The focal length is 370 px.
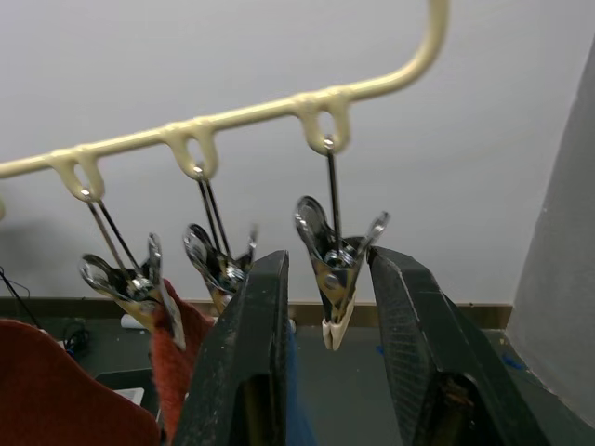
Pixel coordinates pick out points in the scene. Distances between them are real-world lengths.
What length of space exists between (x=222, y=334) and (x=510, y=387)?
5.2 cm

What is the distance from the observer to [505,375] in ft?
0.207

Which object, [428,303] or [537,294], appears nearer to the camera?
[428,303]

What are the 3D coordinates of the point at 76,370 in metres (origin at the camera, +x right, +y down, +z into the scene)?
(-0.120, 0.081, 0.195)

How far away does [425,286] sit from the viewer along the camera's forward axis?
0.078 meters

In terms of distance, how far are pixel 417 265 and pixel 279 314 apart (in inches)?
1.48

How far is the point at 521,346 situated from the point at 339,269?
3.273 feet

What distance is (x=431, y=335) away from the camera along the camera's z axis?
65 millimetres

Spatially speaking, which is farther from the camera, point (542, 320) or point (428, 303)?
point (542, 320)

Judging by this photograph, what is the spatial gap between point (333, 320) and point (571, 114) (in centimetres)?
74.1

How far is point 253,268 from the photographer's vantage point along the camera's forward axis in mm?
86

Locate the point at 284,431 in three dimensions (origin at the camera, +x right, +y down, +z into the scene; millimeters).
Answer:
(-3, 38, 65)

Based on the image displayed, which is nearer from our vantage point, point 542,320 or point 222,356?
point 222,356

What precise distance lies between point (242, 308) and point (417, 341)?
0.112ft

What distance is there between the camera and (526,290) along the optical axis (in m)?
0.849

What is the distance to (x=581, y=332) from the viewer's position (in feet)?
2.313

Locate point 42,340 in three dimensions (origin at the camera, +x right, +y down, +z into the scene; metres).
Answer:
(-0.128, 0.060, 0.180)

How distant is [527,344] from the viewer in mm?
872

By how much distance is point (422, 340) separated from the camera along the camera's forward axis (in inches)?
2.57

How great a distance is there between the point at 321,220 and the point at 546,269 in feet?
2.744

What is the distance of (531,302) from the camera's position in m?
0.836
